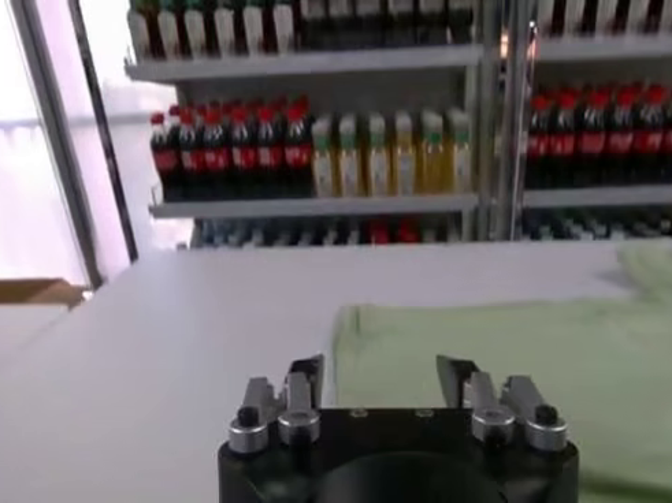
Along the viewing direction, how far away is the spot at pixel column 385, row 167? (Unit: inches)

46.6 in

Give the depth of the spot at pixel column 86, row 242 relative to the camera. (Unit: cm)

208.6 cm

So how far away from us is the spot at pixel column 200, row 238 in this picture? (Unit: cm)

144.4 cm

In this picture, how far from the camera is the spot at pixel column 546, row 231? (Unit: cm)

130.4 cm

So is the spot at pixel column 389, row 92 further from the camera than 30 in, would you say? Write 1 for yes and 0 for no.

1

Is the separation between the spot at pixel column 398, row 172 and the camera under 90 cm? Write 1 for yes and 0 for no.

0

